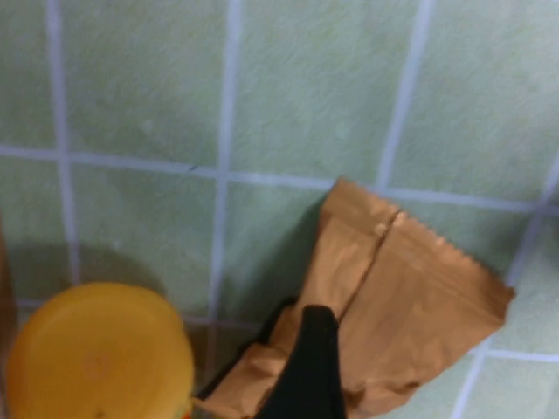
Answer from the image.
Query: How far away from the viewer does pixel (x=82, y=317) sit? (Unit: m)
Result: 0.136 meters
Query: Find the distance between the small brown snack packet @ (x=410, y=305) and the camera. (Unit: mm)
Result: 151 millimeters
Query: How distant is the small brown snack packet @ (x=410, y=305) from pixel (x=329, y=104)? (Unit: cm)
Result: 6.2 centimeters
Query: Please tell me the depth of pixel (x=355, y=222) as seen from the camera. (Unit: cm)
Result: 14.3 centimeters
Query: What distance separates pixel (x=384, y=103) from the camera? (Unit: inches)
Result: 5.3 inches
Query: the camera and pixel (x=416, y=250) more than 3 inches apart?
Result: Yes
